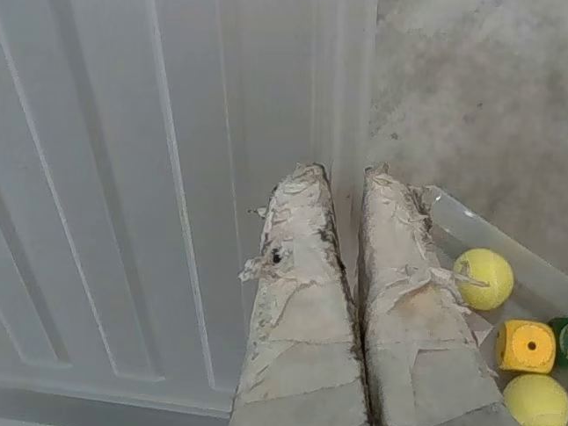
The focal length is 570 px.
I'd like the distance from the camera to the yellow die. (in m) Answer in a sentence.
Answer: I'd say 0.575m.
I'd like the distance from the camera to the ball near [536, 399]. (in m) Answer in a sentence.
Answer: I'd say 0.551m.
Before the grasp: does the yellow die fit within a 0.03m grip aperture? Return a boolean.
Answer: False
